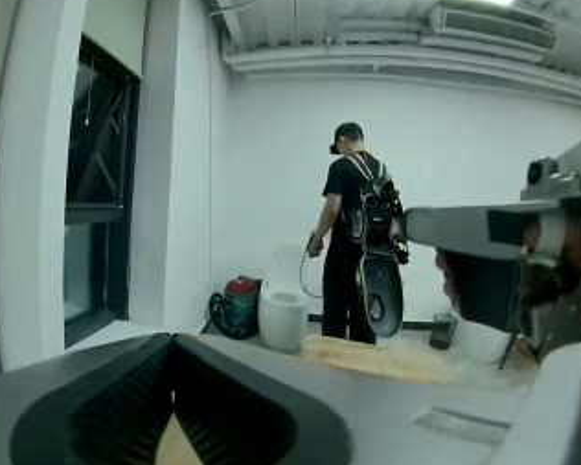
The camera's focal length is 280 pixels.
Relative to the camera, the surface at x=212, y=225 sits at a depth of 2.2 metres.
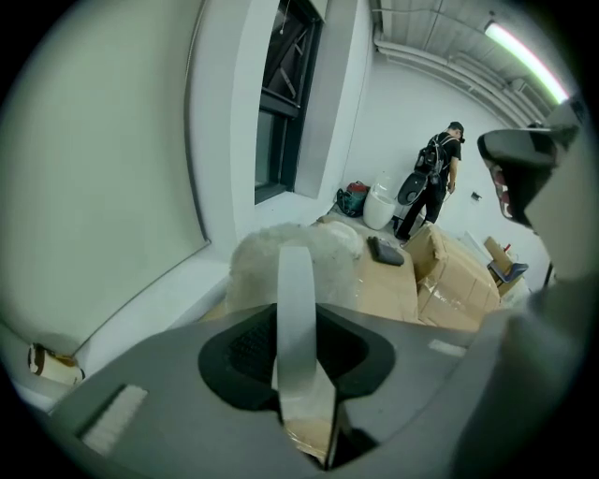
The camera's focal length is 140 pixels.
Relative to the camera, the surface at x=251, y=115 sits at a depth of 0.3 metres.
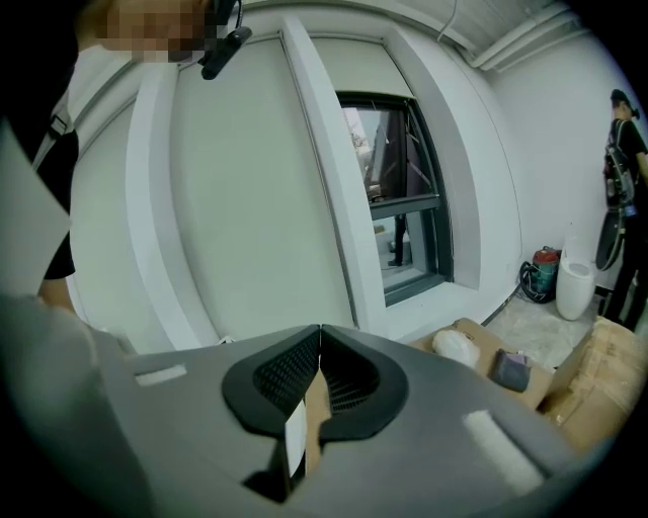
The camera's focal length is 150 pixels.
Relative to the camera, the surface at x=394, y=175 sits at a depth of 1.2 metres.
